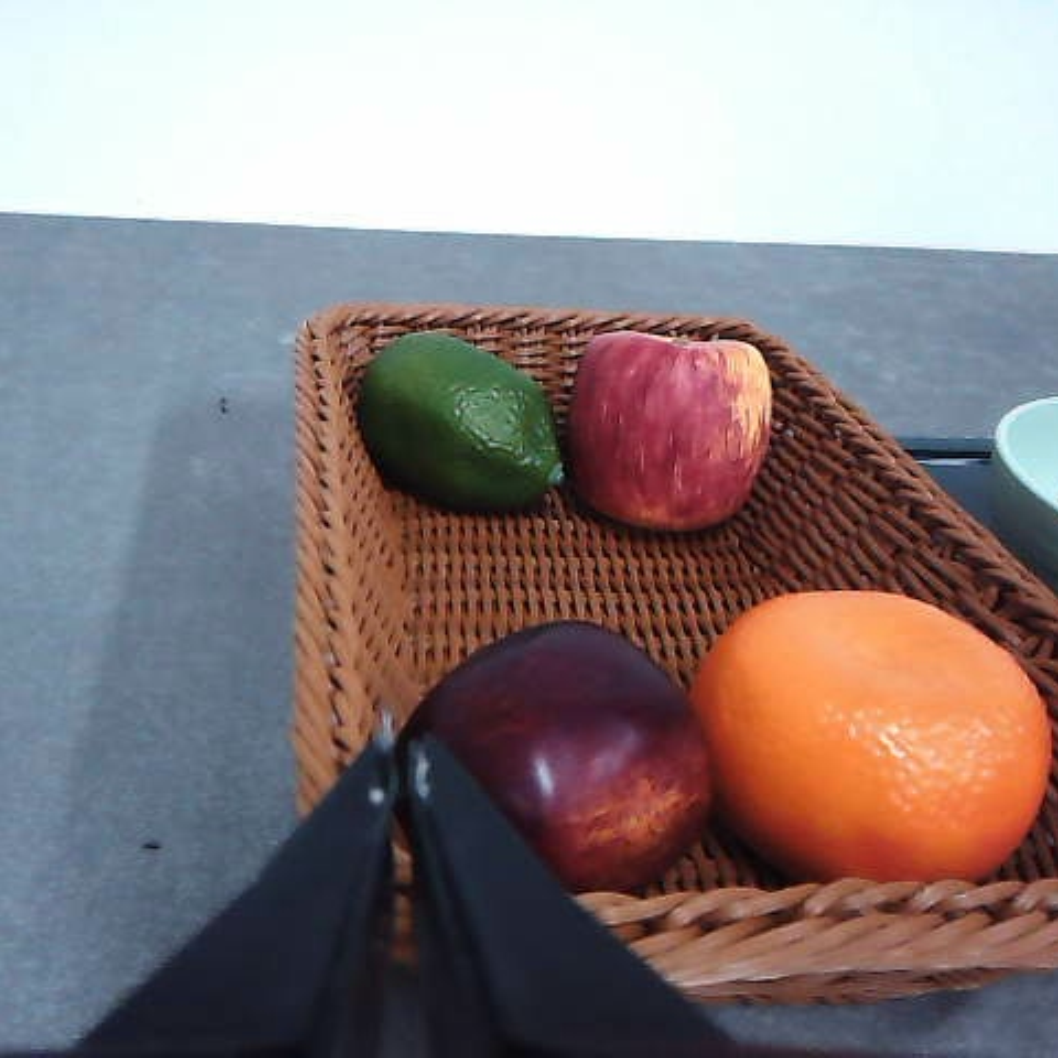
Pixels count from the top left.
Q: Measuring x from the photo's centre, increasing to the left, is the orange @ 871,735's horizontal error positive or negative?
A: negative
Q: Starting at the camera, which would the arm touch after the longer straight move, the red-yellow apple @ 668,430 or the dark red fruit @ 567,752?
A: the red-yellow apple
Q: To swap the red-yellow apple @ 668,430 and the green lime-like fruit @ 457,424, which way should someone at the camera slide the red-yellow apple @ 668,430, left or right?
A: left
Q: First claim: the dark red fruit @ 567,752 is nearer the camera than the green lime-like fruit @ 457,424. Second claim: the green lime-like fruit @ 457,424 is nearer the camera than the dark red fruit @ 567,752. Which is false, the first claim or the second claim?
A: the second claim
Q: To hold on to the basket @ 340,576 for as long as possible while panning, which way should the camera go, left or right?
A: left
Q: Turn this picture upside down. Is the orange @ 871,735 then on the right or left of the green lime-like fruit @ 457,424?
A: left
